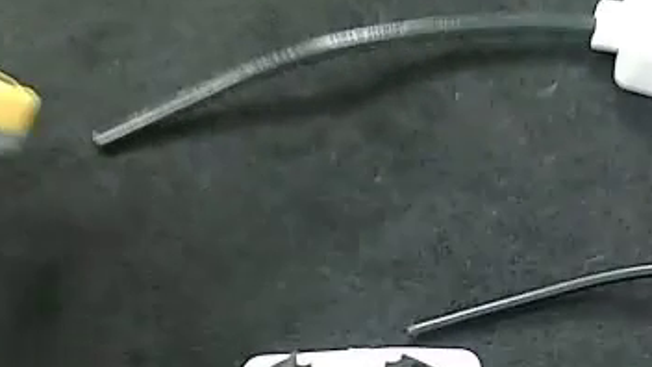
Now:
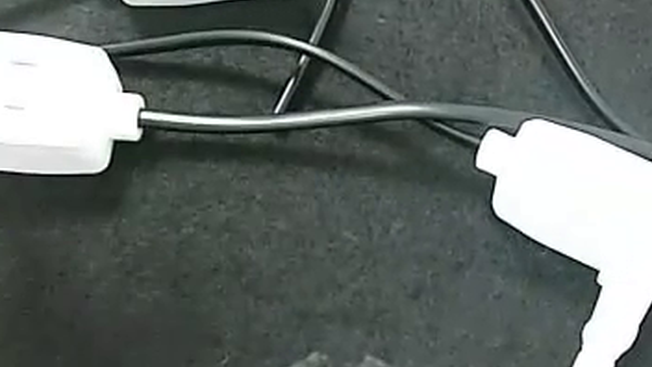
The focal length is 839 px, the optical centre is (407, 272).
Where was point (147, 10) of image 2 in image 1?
[632, 96]
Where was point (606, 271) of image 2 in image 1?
out of view
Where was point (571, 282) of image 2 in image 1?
out of view
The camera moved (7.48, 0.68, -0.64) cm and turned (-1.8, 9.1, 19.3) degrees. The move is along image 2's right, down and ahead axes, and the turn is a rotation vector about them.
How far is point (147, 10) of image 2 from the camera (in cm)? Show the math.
In image 1: (632, 96)
Lens distortion: small
Without the rotation = (632, 96) rotated by (1.8, -9.1, -19.3) degrees = (424, 31)
Parallax in x = 424 - 147 = 277 px
Pixels from centre = 424 - 407 = 17 px
Depth = (focal length * move right - pixels from centre * move ahead) / parallax = (839 * 7.48 - 17 * (-0.64)) / 277 = (6275.72 - (-10.88)) / 277 = 6286.6 / 277 = 22.7 cm
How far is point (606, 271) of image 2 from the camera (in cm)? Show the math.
In image 1: out of view, so can't triangulate
Estimated depth: about 19.6 cm
